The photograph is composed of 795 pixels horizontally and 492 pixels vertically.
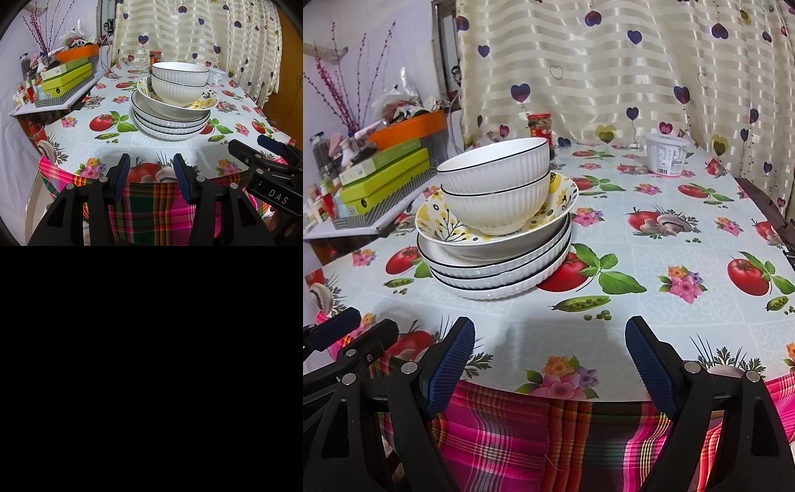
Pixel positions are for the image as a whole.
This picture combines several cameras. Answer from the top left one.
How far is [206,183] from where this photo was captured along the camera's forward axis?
6.9cm

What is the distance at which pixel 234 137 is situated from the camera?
238 millimetres

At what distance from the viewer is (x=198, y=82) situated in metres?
0.181

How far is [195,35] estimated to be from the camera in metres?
0.538

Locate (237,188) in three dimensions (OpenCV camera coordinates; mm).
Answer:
(62, 44, 57)

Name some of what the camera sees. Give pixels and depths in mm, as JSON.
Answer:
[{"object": "counter", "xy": [75, 143], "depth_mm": 215}, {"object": "jar", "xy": [155, 59], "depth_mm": 541}, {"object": "shelf", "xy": [56, 106], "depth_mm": 358}, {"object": "tub", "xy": [216, 75], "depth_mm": 478}, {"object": "dish", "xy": [204, 103], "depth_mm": 243}]

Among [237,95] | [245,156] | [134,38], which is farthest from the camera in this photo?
[134,38]

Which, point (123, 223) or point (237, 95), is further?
point (237, 95)

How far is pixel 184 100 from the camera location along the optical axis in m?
0.207

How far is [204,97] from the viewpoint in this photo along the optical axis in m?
0.253

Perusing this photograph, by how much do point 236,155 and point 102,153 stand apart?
21.6 cm

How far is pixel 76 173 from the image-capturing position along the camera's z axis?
0.535 ft

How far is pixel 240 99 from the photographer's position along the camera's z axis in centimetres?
43.2

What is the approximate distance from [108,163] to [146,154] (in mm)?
69

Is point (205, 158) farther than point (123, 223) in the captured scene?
Yes

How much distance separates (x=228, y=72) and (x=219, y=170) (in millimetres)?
788

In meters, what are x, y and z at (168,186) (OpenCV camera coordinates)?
(0.027, 0.090, 0.157)

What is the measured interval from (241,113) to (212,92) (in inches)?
8.19
